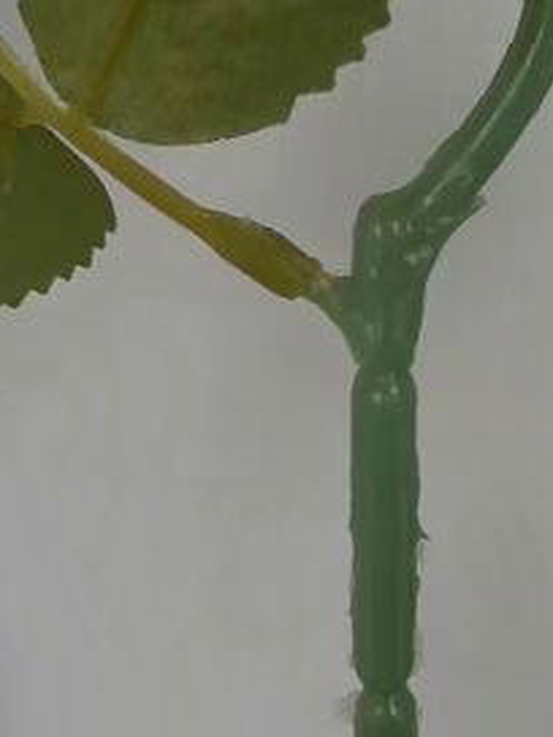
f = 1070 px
Pixel [462, 578] appears at a camera distance of 23.4 centimeters.
The camera's distance to pixel [478, 711] comes out to 23.7 centimeters.
The camera sees pixel [164, 288] at a depth of 22.2 centimeters.
Relative to the camera, pixel [304, 646] sits at a depth of 23.3 centimeters.
As the crow flies, pixel [361, 199] to pixel [304, 646] is 9.7 centimeters.
Looking through the camera, pixel [361, 199] is about 22.3 centimeters away.
